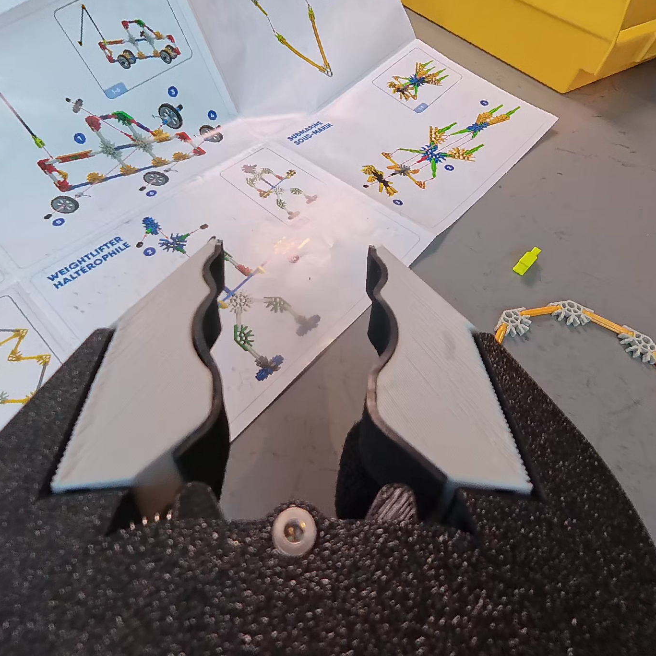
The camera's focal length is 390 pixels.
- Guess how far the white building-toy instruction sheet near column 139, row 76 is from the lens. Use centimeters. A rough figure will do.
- The camera is 23 cm from the white building-toy instruction sheet near column 139, row 76.
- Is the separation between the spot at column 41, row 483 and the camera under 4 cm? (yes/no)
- no
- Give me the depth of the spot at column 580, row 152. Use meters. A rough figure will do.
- About 0.30 m.
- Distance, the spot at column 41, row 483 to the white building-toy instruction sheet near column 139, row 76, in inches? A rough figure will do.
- Looks like 11 in.
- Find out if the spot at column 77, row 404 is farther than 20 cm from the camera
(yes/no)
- no
